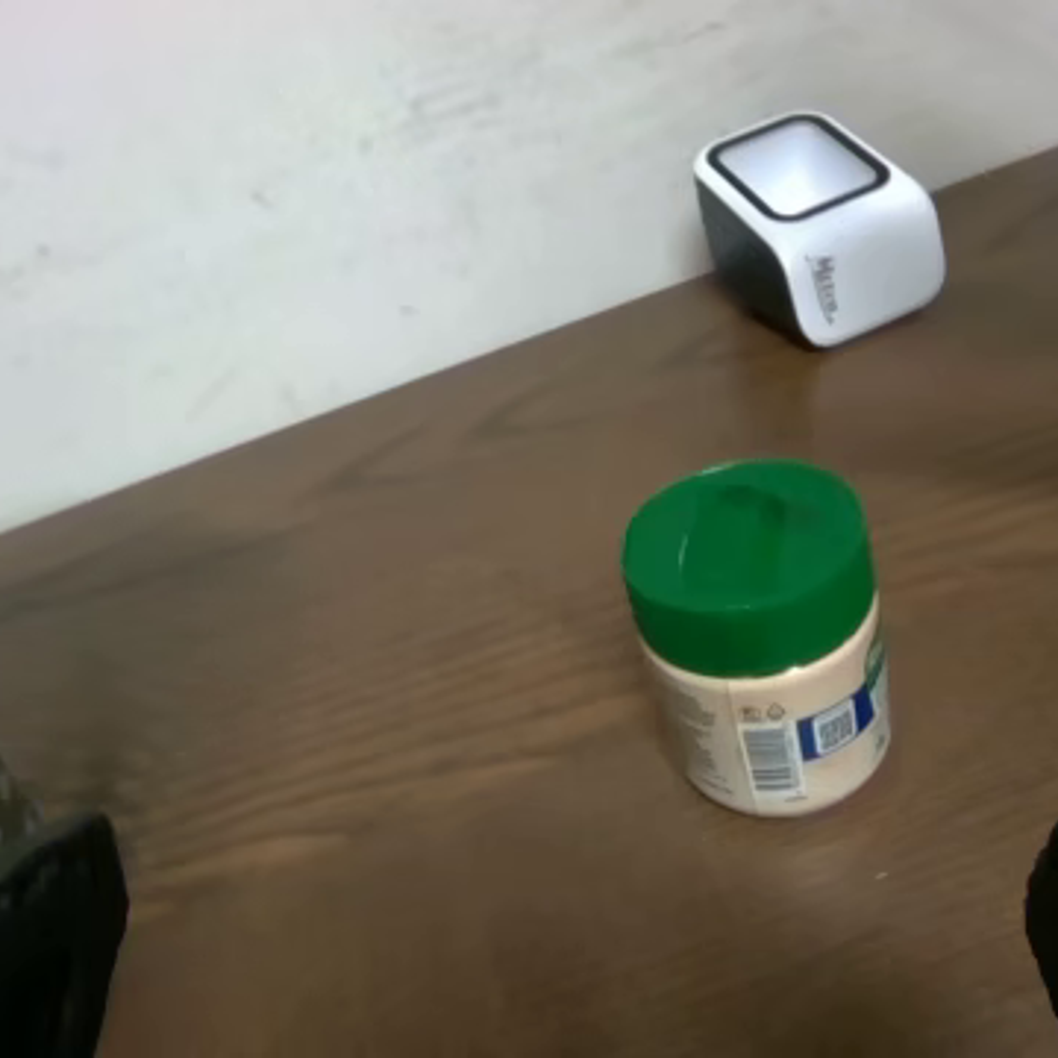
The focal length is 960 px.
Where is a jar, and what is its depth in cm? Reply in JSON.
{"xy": [747, 559], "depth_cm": 24.7}
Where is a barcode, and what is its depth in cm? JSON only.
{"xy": [768, 739], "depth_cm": 25.6}
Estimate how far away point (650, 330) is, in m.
0.575
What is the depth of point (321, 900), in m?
0.300
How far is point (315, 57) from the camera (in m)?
0.507
